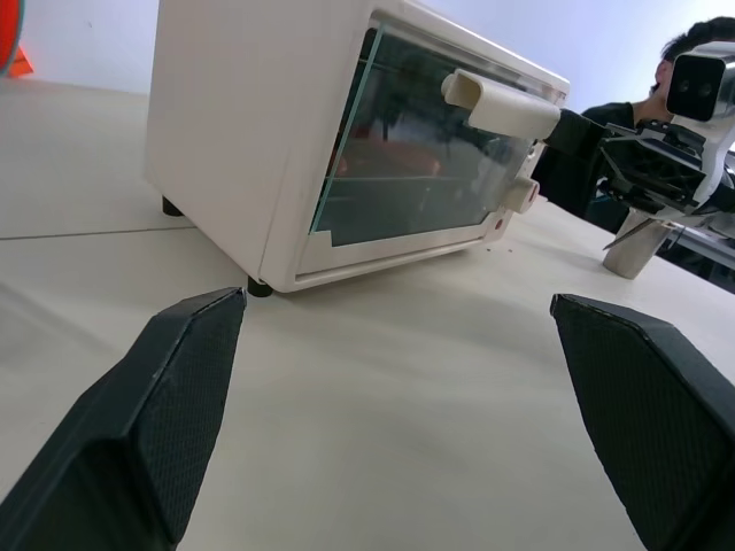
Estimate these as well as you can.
Taking depth into account, the spot at pixel x=500, y=64 and the spot at pixel x=578, y=278 are 30.6 cm apart.
Relative to the camera, the spot at pixel x=652, y=178 sits at a depth of 30.3 cm.
From where the picture was taken, the spot at pixel x=578, y=278 is about 51.3 cm away.
As for the spot at pixel x=682, y=188 and the spot at pixel x=163, y=387, the farther away is the spot at pixel x=682, y=188.
Comparing how far the spot at pixel x=277, y=224 and the spot at pixel x=459, y=289 are from the camera, the nearer is the spot at pixel x=277, y=224.
